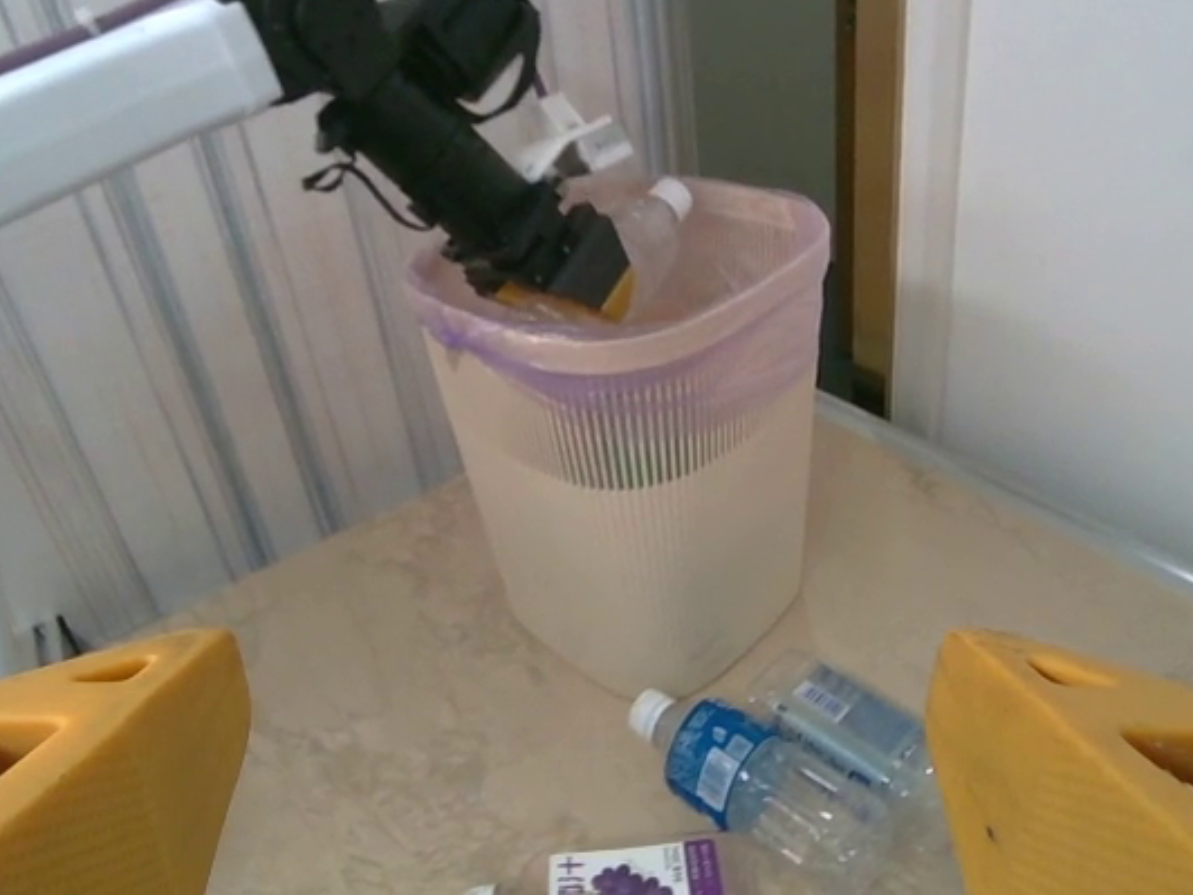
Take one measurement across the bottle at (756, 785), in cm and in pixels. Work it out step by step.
Real size ~ 6.0 cm
Opposite edges: (727, 830), (787, 740)
Size in the image = sqrt((787 - 727)**2 + (830 - 740)**2) = 108 px
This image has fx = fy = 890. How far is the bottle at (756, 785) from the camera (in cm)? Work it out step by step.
Depth = focal length * real size / size in the image = 890 * 6.0 / 108 = 49.4 cm
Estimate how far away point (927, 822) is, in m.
0.500
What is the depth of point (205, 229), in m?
0.761
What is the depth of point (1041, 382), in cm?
79.9
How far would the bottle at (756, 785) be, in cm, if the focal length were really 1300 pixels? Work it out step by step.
Depth = focal length * real size / size in the image = 1300 * 6.0 / 108 = 72.2 cm
